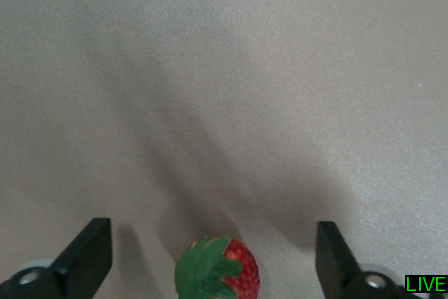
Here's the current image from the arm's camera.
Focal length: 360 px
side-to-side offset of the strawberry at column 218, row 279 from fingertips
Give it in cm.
right: 0.4 centimetres
